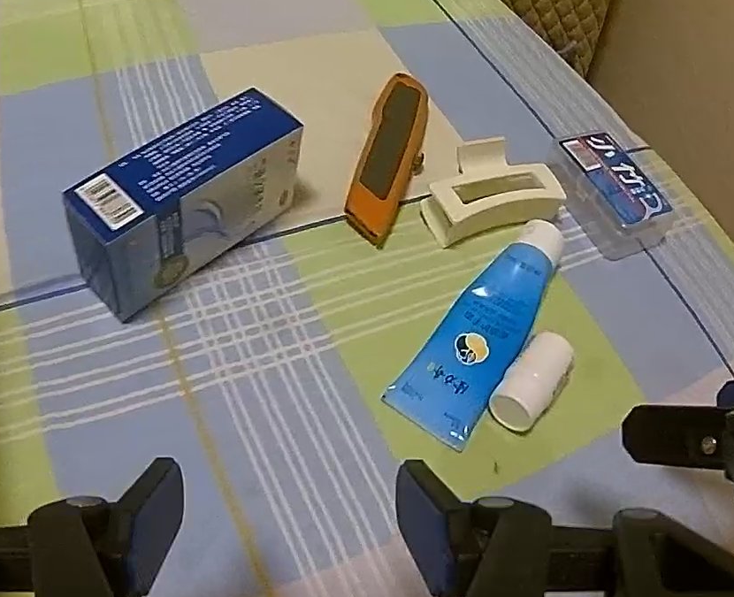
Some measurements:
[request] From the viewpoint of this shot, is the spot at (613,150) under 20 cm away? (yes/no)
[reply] No.
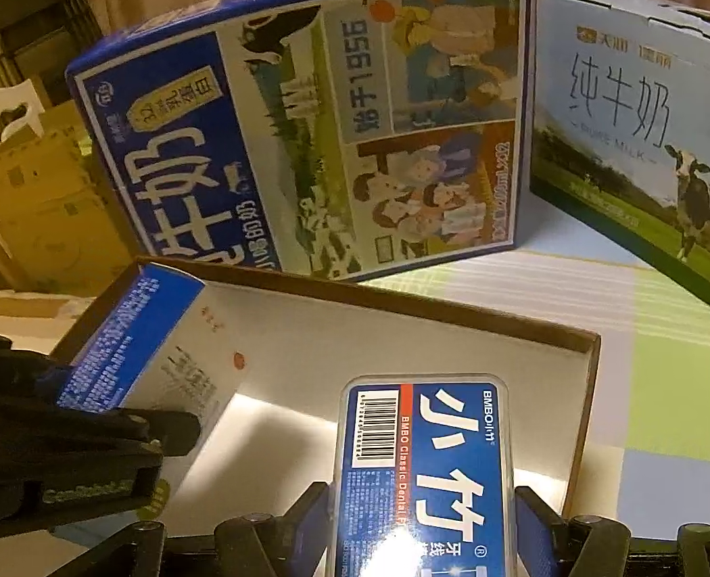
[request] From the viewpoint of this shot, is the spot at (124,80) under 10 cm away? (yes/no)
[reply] No.
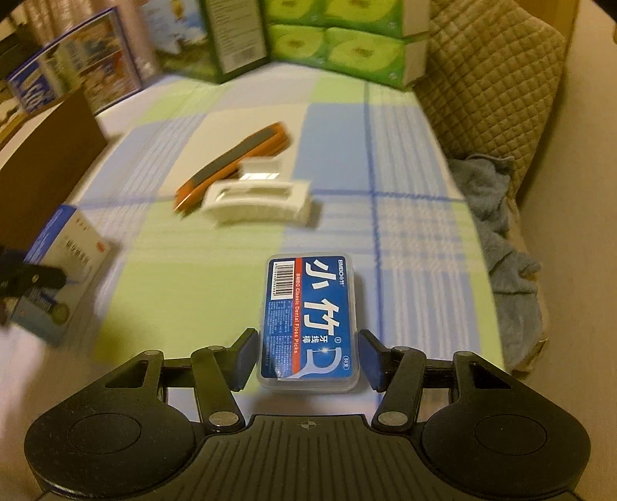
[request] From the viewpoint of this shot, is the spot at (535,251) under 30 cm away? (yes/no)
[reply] No.
